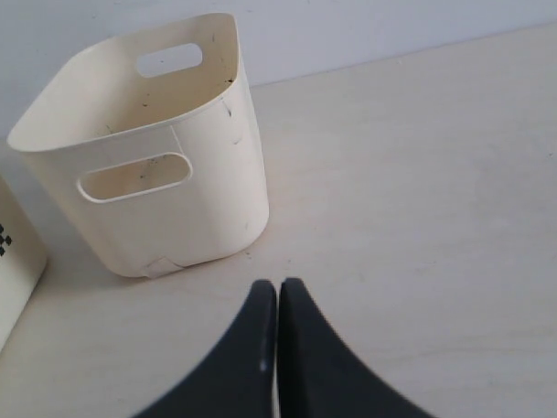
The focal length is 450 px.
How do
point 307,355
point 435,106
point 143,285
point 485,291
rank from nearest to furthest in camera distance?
point 307,355 → point 485,291 → point 143,285 → point 435,106

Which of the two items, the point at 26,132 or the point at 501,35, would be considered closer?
the point at 26,132

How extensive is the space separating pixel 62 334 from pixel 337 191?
262mm

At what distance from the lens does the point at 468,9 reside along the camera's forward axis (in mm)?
586

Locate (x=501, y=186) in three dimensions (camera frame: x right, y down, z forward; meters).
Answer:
(0.187, -0.019, 0.379)

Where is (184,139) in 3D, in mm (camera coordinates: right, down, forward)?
(-64, -47, 304)

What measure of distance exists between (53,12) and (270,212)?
0.450 metres

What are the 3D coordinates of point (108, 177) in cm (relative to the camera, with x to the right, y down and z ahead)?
(-16.3, -3.0, 43.5)

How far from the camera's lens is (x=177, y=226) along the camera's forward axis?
1.176ft

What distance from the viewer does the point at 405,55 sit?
62.4cm

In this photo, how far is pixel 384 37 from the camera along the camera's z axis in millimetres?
615

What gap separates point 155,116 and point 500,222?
1.294 ft

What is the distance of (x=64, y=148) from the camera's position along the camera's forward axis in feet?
0.986

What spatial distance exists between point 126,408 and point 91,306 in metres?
0.110

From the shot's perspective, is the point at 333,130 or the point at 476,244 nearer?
the point at 476,244

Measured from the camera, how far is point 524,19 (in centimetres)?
59.0

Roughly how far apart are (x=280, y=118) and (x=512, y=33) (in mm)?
332

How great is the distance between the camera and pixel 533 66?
51.7 cm

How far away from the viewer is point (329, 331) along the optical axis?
0.091m

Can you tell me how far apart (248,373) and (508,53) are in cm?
60.2

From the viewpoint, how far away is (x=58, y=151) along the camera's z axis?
0.302 meters

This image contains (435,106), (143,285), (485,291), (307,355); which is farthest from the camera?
(435,106)
